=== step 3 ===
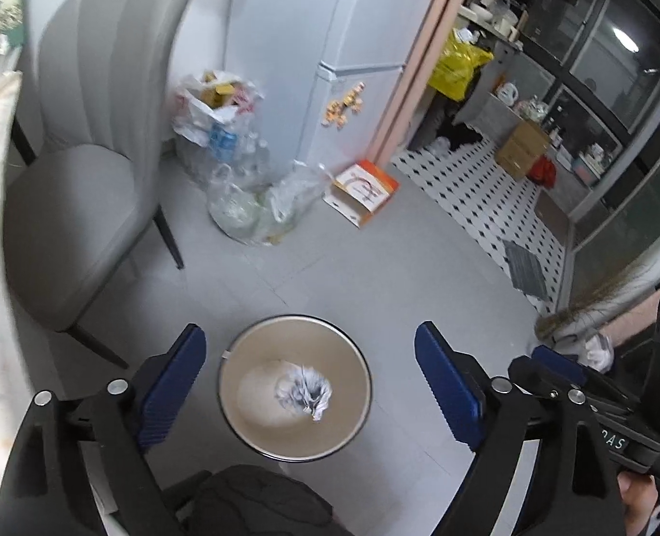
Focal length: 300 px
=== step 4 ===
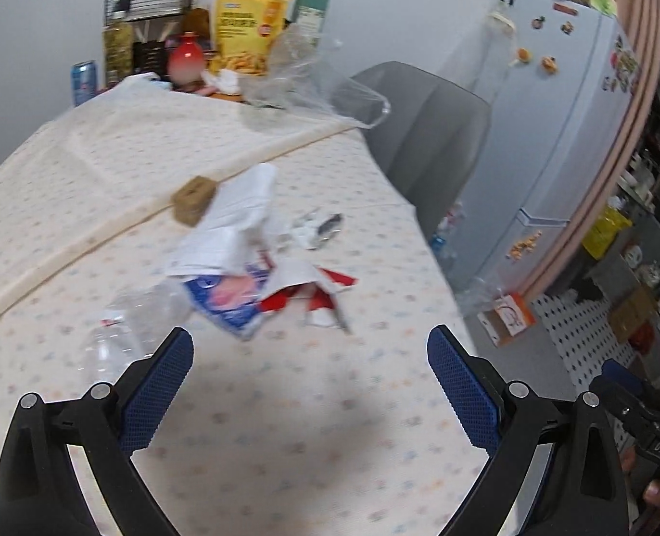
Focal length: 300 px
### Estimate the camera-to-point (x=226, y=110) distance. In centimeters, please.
46.3cm

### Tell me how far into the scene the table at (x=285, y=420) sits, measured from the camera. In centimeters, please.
17.7cm

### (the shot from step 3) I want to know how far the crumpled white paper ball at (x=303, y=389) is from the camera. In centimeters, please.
61.8cm

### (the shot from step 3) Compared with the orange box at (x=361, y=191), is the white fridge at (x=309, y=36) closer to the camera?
yes

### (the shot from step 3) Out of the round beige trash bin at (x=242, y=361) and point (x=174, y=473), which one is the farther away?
point (x=174, y=473)

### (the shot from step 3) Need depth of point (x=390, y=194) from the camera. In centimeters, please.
119.7cm

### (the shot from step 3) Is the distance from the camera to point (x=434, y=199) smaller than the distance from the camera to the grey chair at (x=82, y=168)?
no

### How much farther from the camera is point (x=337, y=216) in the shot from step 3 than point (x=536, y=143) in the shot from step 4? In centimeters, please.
39.9cm

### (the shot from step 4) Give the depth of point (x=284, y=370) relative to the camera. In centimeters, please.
20.2cm

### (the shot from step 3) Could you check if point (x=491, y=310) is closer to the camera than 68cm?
no

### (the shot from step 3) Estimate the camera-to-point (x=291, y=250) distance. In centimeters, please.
104.8cm

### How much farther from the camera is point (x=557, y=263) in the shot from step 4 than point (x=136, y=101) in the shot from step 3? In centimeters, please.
78.0cm

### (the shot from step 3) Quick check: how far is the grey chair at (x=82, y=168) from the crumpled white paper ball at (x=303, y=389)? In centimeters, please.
71.8cm

